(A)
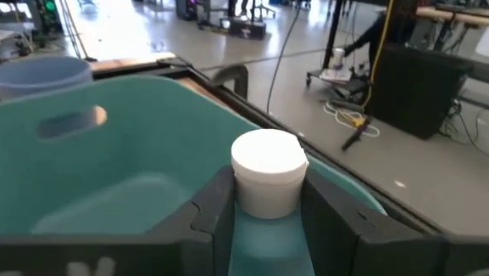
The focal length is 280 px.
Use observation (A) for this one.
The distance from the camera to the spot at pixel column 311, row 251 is 89 mm.
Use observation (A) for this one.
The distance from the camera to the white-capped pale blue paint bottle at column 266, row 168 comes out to 89 mm.
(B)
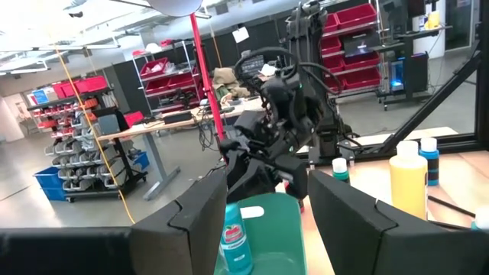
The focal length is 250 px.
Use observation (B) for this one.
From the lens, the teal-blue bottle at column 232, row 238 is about 364 mm away.
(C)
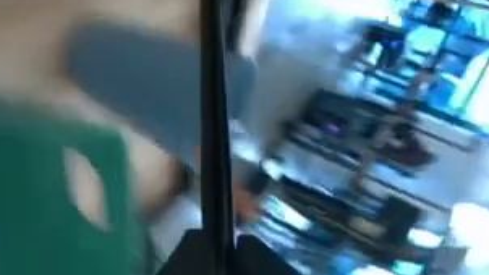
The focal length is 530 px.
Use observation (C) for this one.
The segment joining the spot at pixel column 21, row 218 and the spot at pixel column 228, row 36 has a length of 339 mm.
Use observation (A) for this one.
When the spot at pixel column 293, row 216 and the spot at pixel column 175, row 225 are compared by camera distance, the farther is the spot at pixel column 293, row 216.
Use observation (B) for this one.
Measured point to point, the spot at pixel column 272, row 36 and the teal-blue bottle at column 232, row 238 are 4659 mm apart.
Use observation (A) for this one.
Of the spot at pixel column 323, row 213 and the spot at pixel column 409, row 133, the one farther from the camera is the spot at pixel column 409, row 133.
